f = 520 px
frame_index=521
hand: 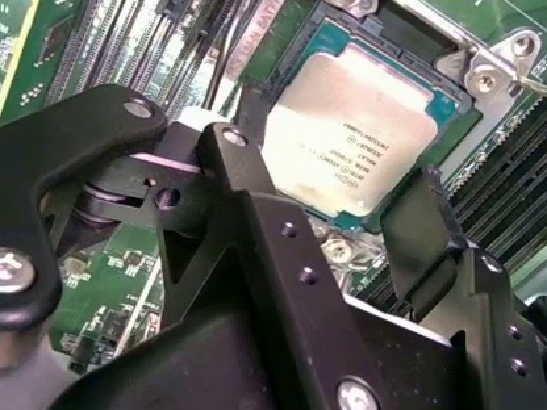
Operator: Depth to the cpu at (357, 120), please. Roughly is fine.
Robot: I'd say 14 cm.
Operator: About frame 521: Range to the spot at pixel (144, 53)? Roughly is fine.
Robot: 14 cm, roughly.
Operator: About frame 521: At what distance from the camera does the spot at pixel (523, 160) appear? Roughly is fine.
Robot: 16 cm or so.
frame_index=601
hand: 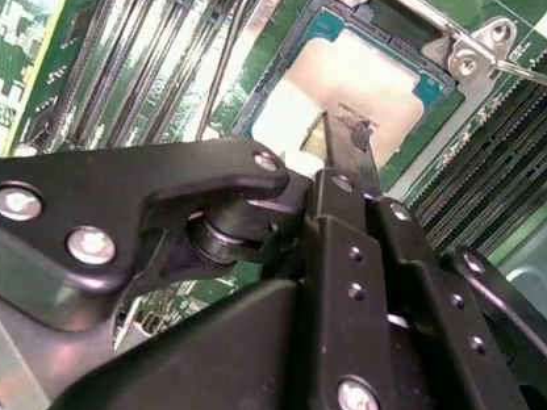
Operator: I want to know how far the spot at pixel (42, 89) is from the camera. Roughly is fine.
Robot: Its depth is about 14 cm.
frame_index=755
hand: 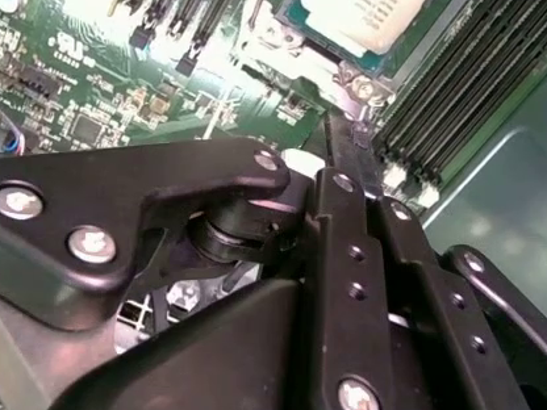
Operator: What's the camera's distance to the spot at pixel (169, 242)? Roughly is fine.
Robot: 10 cm.
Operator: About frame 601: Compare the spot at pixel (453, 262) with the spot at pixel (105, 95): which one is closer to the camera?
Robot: That would be the spot at pixel (453, 262).
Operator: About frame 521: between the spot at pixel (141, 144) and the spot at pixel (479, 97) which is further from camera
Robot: The spot at pixel (479, 97) is farther.
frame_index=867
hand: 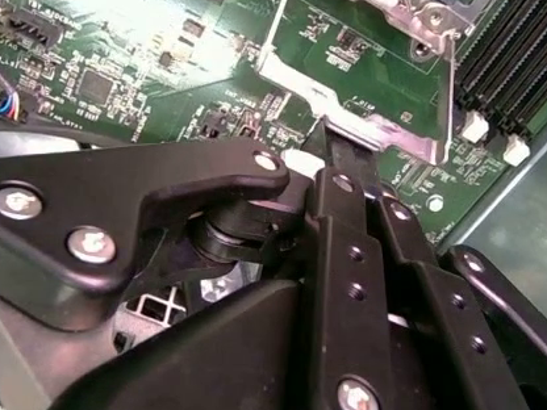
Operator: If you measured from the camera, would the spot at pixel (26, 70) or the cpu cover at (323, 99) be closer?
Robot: the cpu cover at (323, 99)
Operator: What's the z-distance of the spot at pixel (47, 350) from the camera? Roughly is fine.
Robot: Around 7 cm.
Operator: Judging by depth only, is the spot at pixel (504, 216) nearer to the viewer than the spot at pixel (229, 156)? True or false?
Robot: false
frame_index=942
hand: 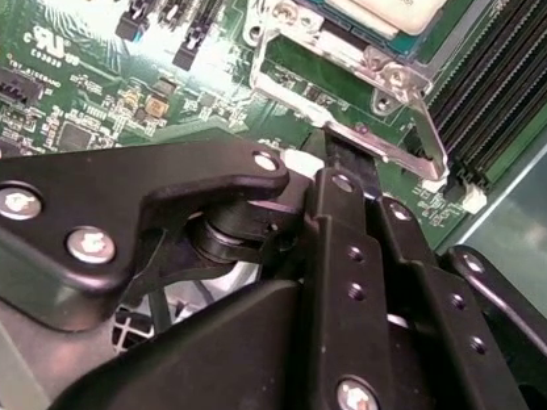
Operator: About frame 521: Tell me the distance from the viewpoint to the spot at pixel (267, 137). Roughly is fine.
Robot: 15 cm or so.
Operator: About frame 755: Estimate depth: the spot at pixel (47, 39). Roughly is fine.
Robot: Looks like 22 cm.
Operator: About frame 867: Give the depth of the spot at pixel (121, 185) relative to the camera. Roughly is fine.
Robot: About 9 cm from the camera.
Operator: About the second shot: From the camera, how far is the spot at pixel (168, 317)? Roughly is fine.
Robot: Looks like 22 cm.
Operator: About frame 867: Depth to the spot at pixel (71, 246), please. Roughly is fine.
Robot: The depth is 7 cm.
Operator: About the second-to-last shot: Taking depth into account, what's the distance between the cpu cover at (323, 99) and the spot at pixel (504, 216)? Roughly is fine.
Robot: Around 10 cm, point to point.
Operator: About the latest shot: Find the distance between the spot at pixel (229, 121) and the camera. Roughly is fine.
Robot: It's 21 cm away.
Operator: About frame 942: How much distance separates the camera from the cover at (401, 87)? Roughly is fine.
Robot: Depth: 19 cm.
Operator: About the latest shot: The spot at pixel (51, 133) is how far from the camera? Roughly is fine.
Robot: 21 cm, roughly.
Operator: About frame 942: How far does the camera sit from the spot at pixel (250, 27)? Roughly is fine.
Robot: About 18 cm.
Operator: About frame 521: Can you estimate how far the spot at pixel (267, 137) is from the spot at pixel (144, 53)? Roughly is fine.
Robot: About 4 cm apart.
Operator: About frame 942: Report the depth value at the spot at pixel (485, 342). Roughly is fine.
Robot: About 9 cm from the camera.
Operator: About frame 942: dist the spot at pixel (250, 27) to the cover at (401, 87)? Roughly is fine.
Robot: Around 6 cm.
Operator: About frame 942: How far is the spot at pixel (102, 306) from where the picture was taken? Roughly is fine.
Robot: 7 cm, roughly.
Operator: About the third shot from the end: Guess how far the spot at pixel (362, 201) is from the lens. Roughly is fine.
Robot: It's about 12 cm away.
